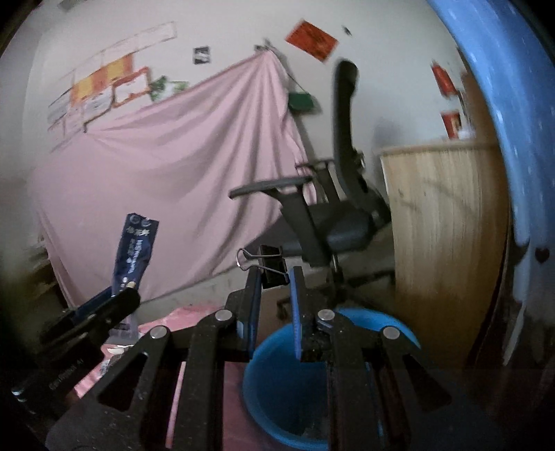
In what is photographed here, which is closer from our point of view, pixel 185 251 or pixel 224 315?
pixel 224 315

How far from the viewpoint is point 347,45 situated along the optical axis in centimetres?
113.6

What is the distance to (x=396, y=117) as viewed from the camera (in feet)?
4.282

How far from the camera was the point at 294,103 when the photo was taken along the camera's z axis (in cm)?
106.0

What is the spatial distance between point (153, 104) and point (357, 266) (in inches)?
61.19

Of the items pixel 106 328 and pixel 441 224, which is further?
pixel 441 224

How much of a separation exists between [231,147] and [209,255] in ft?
1.985

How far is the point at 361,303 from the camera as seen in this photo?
74.7cm

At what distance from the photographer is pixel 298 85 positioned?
44.22 inches

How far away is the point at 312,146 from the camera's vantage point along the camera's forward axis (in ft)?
3.934

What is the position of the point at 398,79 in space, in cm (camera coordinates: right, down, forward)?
(106.4, -119.9, 126.5)

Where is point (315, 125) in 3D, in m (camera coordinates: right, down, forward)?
(0.261, -0.584, 1.185)

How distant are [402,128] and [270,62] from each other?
3.617 feet

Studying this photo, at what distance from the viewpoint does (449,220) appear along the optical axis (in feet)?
1.256

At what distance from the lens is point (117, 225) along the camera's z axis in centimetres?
99.1

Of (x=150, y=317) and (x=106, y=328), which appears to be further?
(x=150, y=317)

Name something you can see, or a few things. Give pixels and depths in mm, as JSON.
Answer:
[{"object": "packet", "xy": [134, 250], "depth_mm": 178}, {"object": "black office chair", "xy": [329, 215], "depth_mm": 779}, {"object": "blue basin", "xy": [294, 381], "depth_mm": 334}, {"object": "wooden cabinet", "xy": [443, 243], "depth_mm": 416}, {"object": "black binder clip", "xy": [272, 265], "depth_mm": 125}]

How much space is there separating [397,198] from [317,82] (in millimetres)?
1023
